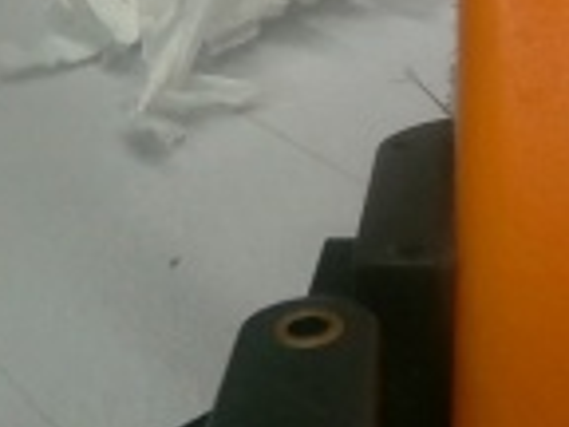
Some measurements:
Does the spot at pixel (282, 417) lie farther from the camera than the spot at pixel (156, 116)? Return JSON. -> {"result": false}
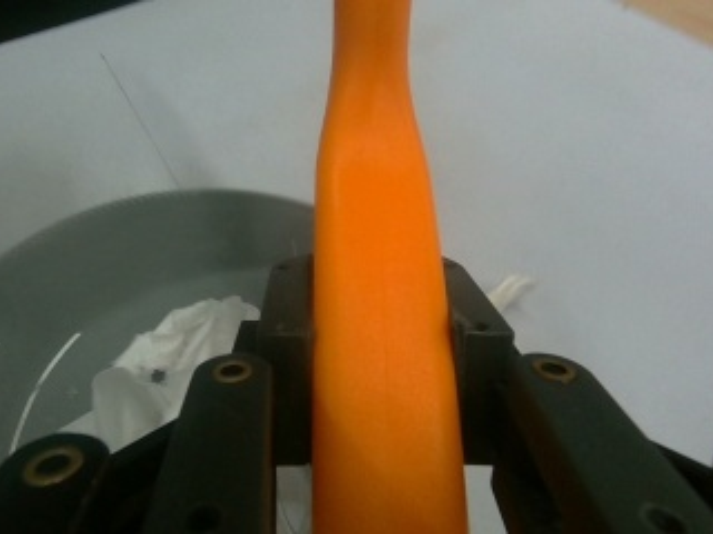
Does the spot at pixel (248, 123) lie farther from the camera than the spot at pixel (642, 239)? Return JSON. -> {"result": true}
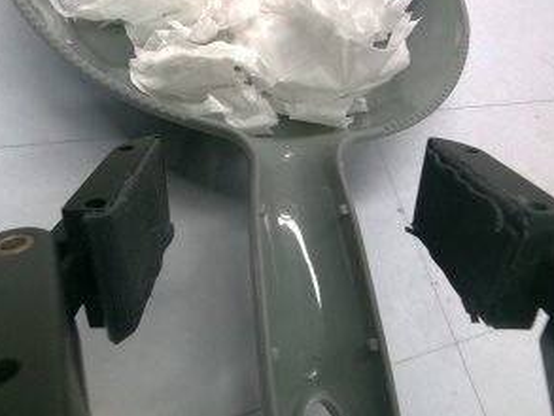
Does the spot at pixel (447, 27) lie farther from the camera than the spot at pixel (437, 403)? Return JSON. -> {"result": true}
